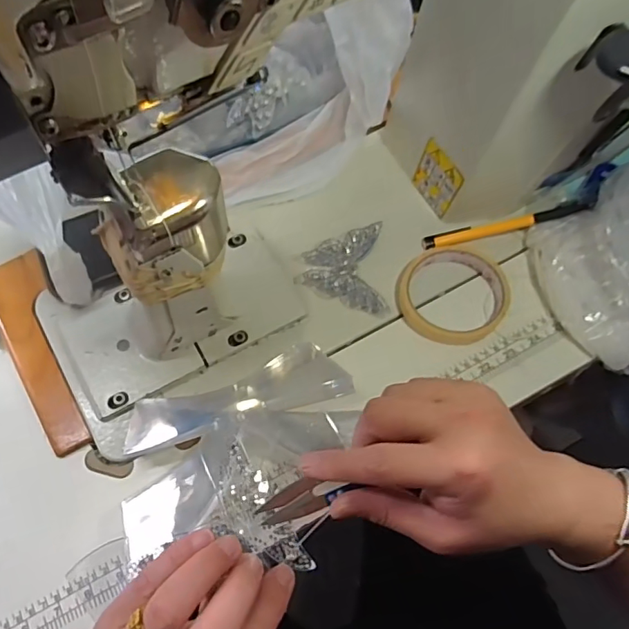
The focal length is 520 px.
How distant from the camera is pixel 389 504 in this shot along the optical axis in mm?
257

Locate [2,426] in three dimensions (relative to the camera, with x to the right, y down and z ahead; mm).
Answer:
(-268, 97, 403)

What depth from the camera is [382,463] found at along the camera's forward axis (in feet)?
0.799

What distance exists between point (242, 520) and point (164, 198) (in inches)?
7.16

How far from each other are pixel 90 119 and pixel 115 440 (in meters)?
0.277

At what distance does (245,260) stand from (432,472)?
288 mm

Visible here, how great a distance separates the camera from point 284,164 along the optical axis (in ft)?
1.687

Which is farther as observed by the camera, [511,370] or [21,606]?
[511,370]

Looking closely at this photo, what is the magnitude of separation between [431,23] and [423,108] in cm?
6.3

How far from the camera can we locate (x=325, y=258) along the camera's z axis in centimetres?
48.1

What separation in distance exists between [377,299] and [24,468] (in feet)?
1.087

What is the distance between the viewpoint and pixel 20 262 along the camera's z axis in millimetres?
464

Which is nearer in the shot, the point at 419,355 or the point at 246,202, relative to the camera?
the point at 246,202

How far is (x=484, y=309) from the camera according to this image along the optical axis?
1.568 ft

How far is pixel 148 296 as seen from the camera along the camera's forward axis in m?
0.327

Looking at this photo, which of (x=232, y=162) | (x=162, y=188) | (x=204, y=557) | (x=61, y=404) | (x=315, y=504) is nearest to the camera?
(x=204, y=557)

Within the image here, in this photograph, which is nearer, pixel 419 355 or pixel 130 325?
pixel 130 325

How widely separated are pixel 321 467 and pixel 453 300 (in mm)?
280

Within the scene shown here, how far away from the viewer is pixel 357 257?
1.595 feet

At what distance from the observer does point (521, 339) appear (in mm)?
467

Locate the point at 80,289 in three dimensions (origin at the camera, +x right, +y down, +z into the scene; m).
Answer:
(-0.203, -0.019, 0.428)

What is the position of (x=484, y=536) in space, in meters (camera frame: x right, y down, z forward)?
(0.080, 0.109, 0.250)

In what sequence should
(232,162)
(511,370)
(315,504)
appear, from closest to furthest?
(315,504), (511,370), (232,162)
